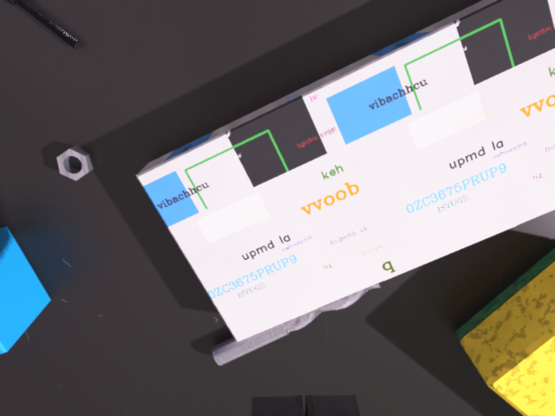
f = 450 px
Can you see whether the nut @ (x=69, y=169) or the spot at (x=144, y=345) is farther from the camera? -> the spot at (x=144, y=345)
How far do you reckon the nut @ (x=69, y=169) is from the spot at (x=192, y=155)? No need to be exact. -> 6 cm
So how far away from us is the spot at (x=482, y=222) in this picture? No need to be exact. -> 20 cm
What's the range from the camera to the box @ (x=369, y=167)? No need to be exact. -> 19 cm
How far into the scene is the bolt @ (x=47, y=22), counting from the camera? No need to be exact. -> 18 cm
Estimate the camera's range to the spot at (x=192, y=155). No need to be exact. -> 19 cm
